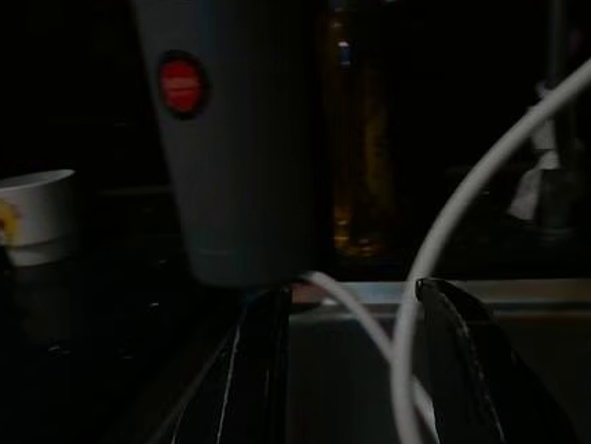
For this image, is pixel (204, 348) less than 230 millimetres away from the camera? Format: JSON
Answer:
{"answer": false}
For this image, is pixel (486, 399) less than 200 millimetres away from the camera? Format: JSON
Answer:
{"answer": true}
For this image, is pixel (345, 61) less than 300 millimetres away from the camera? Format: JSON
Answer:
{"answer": false}
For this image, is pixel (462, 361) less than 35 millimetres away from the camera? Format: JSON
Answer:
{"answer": false}
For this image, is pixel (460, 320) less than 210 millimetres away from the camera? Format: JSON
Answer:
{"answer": true}
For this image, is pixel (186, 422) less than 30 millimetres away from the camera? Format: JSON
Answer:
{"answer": false}
